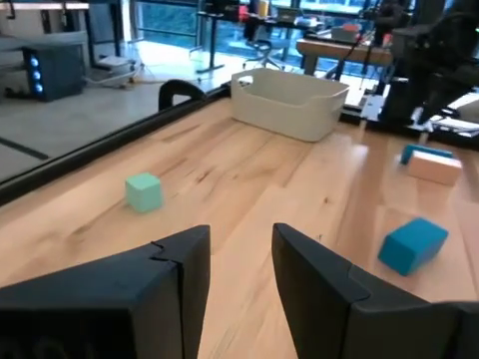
In the left-right direction, how far is the dark blue block from the fingers? Give it in millimeters. Return JSON. Positive means left.
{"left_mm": -167}
How much reach is still needed along the approach axis to get level with the dark blue block? Give it in millimeters. Return JSON.
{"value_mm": 151}
